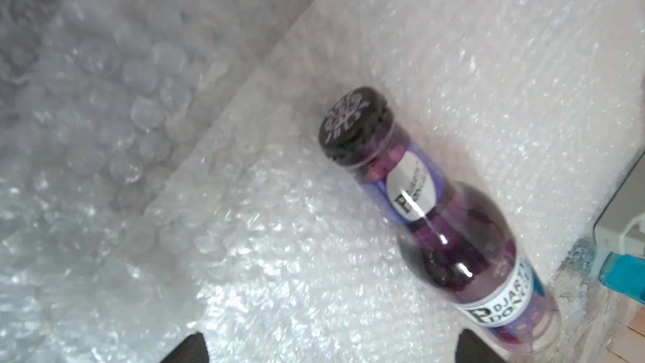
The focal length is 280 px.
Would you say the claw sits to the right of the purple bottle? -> nope
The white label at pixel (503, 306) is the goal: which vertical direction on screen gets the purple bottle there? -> down
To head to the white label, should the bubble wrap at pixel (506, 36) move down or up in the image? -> down
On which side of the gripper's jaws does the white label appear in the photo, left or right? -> right
